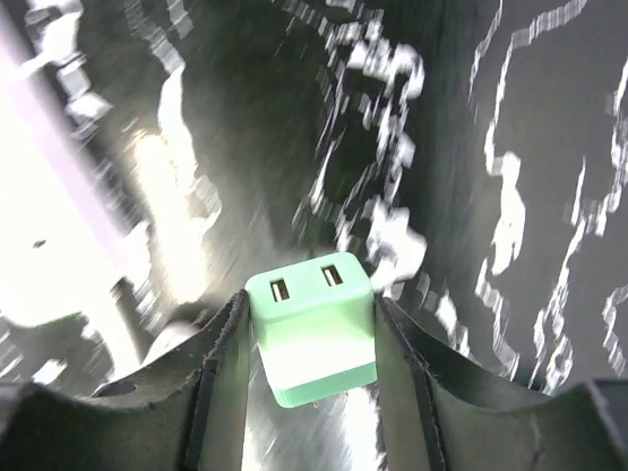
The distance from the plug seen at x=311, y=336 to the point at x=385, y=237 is 8.3 cm.
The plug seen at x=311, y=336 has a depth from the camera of 14.0 cm.
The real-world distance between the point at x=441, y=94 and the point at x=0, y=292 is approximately 20.8 cm.
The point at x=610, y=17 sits 17.0 cm from the camera.
